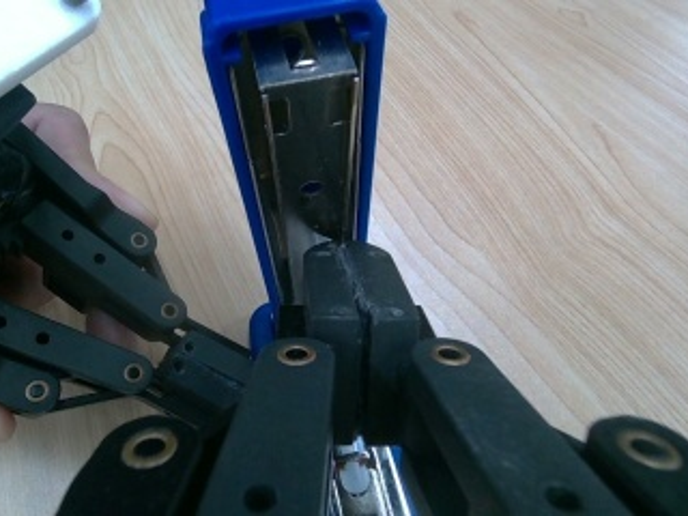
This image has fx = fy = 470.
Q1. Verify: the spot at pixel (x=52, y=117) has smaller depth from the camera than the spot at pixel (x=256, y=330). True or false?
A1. true

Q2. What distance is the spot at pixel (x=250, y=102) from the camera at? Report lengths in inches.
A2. Estimated at 3.0 inches.

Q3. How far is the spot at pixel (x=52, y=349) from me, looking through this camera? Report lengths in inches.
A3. 4.2 inches, roughly.

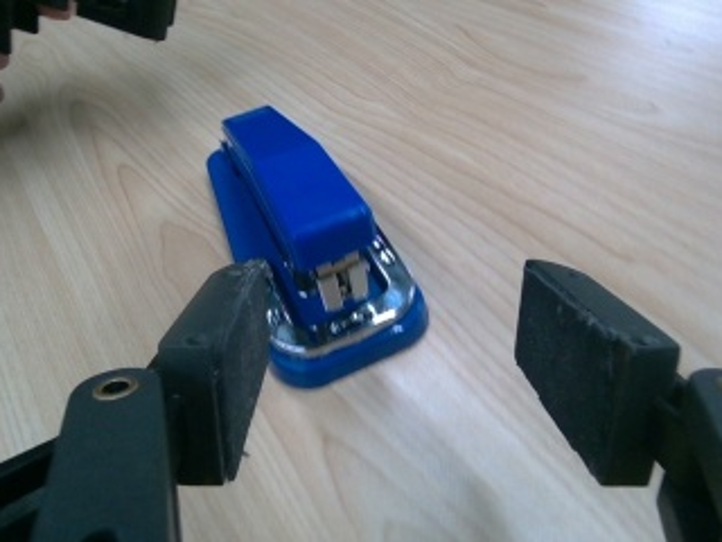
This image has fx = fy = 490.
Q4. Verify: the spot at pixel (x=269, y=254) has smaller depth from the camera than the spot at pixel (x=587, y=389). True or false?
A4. false

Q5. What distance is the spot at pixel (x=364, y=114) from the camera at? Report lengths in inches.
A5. Estimated at 10.4 inches.

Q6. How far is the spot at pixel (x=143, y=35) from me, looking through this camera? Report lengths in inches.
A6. 9.4 inches, roughly.

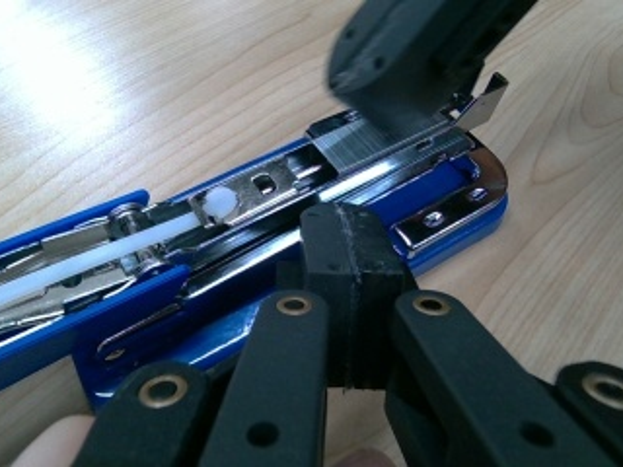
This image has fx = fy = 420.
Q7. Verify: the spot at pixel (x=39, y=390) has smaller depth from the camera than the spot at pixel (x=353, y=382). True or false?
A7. false

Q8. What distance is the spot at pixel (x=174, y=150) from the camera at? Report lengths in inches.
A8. Estimated at 5.8 inches.

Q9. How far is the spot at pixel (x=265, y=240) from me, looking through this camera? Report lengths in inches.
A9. 3.9 inches, roughly.

